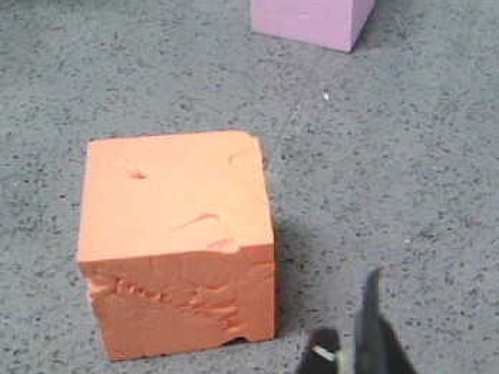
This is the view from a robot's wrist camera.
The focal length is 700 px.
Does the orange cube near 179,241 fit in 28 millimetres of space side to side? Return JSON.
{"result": false}

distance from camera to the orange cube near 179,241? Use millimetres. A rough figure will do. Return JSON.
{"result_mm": 234}

